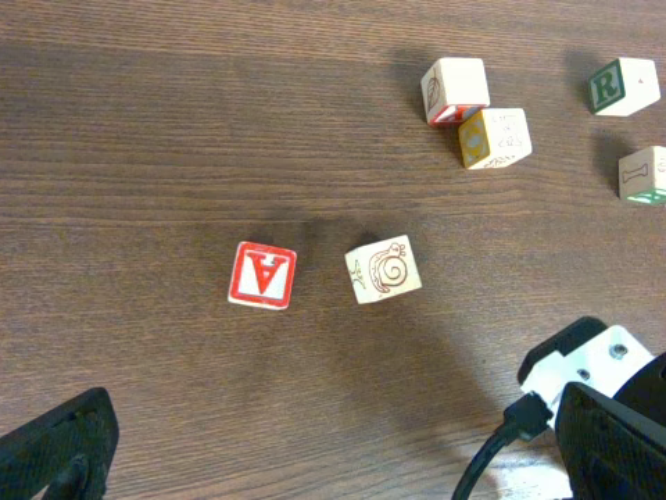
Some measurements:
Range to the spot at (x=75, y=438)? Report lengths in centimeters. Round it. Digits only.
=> 8
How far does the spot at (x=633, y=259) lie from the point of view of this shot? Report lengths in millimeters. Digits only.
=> 324
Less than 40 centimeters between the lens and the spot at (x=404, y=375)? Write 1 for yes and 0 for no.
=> 1
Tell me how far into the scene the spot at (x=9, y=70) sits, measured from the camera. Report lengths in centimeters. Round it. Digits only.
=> 24
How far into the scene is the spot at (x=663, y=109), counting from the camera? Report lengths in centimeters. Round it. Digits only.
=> 35
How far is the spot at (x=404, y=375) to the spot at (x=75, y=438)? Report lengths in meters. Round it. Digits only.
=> 0.21
